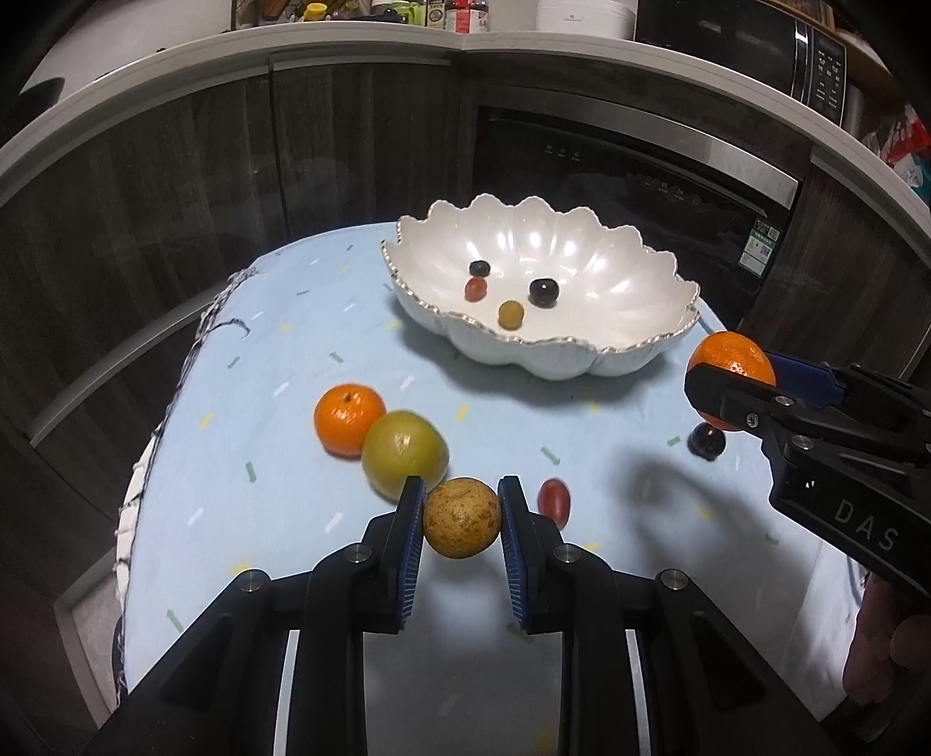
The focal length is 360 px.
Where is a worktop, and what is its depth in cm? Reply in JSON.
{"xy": [279, 512], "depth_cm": 18.5}
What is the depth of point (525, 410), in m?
0.248
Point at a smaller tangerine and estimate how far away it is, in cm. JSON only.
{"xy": [348, 418], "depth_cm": 19.9}
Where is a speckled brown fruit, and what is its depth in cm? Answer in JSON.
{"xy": [462, 517], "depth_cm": 10.0}
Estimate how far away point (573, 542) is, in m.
0.183
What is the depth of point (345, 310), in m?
0.318
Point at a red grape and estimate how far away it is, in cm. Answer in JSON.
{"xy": [553, 499], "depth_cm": 18.8}
